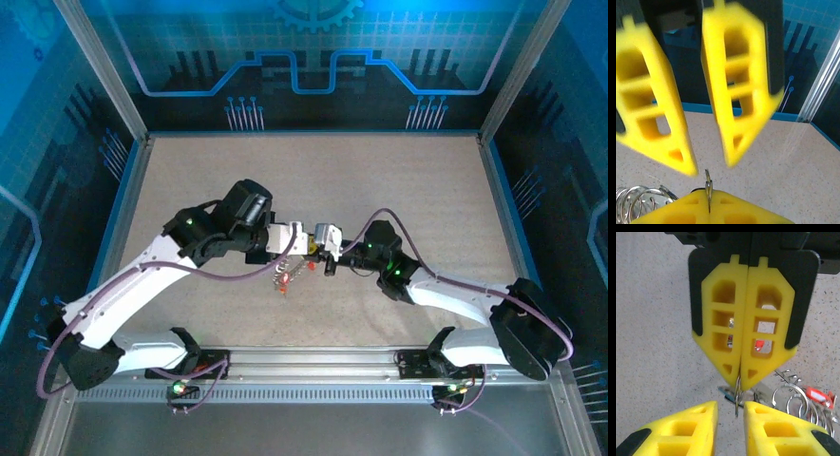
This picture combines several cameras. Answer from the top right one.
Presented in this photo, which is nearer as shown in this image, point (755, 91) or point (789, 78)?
point (755, 91)

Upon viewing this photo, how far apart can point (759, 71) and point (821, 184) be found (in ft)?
1.651

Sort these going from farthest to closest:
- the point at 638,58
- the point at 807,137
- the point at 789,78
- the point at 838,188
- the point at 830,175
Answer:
1. the point at 789,78
2. the point at 807,137
3. the point at 830,175
4. the point at 838,188
5. the point at 638,58

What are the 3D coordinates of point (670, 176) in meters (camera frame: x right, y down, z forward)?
(-0.110, 0.122, 0.395)

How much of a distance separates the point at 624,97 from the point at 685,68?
0.597m

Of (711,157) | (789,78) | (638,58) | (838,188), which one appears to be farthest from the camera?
(789,78)

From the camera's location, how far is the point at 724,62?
7.3 centimetres

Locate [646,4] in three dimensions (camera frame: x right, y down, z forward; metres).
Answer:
(-0.030, -0.040, 0.078)

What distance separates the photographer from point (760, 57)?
7.6cm

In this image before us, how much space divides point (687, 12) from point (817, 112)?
806 mm

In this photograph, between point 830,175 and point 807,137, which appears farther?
point 807,137

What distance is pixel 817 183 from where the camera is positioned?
1.650ft

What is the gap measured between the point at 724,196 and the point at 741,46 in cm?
5.7

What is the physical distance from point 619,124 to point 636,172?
0.348 metres

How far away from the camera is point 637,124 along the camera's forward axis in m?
0.075

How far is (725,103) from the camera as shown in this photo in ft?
0.258

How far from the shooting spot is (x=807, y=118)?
0.847 m

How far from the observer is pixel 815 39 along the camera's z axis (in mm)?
722

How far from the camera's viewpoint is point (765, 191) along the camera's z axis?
43.1 cm

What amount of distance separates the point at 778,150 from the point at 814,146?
0.482 feet

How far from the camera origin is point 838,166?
59.4 cm

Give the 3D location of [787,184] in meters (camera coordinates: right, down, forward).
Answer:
(0.128, 0.156, 0.470)

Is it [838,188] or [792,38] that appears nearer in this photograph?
[838,188]
